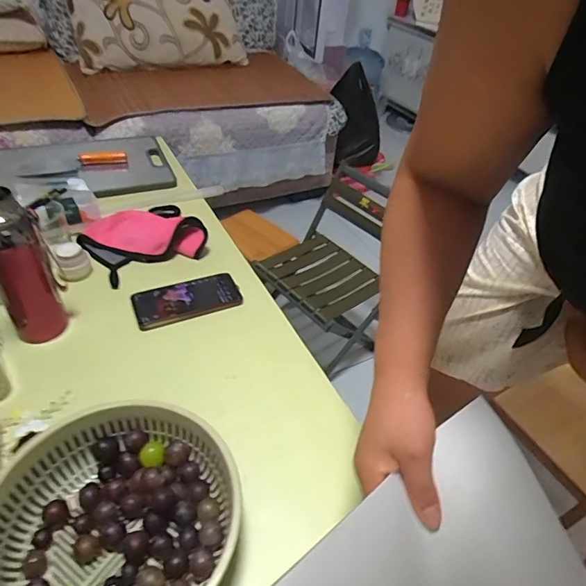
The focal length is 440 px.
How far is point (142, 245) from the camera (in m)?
0.755
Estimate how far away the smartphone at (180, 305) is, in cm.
69.0
